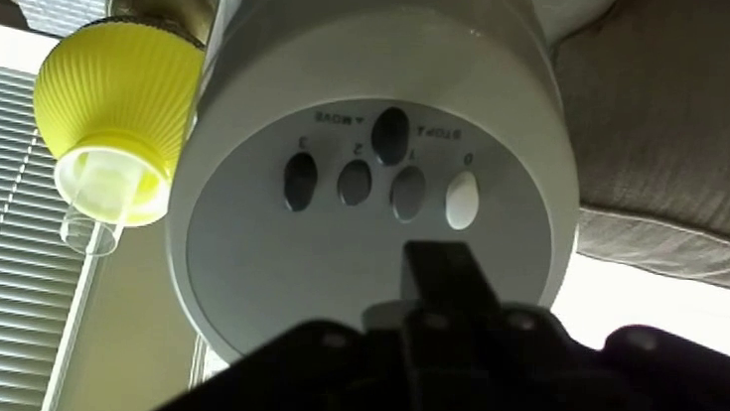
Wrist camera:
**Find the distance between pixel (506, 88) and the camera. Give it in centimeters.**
22.7 cm, roughly.

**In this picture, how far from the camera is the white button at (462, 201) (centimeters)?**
Around 24.0 cm.

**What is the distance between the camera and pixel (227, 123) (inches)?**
Close to 9.0 in.

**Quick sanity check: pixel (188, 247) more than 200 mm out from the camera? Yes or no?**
yes

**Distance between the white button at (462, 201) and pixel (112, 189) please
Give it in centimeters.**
Approximately 49.0 cm.

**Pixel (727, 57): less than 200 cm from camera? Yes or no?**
yes

